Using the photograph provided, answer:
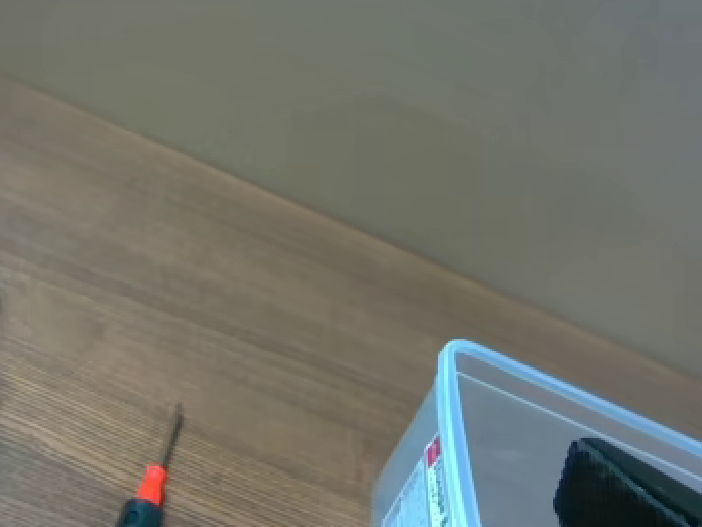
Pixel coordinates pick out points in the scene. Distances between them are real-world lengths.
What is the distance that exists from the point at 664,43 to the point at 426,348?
32.1 centimetres

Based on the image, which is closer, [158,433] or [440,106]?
[158,433]

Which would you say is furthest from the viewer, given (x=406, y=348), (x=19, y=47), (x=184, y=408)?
(x=19, y=47)

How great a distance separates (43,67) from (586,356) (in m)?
0.575

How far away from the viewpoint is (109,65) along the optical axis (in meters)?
0.581

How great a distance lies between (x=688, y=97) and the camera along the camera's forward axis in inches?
23.18

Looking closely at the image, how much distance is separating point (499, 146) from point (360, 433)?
32.5cm

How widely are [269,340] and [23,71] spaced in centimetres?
38.1

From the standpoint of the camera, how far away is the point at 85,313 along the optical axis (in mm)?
364

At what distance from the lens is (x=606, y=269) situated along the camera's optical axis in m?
0.666

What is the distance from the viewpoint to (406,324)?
0.533 m

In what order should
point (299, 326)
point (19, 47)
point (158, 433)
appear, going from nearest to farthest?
point (158, 433), point (299, 326), point (19, 47)

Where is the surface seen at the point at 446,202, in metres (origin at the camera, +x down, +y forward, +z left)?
(-0.058, 0.638, -0.088)

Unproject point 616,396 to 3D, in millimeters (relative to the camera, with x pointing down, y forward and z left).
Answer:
(112, 594, -221)

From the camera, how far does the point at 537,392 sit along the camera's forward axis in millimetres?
328

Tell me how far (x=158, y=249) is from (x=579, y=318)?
43.6 centimetres

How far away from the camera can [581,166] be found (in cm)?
61.9

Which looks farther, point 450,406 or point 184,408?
point 184,408

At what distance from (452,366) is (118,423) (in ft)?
0.531

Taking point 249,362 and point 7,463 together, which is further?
point 249,362

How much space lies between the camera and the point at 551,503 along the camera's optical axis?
0.361 m

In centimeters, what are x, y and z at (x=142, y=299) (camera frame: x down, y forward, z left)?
(2.3, 40.0, 13.2)

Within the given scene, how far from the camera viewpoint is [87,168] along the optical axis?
505 millimetres
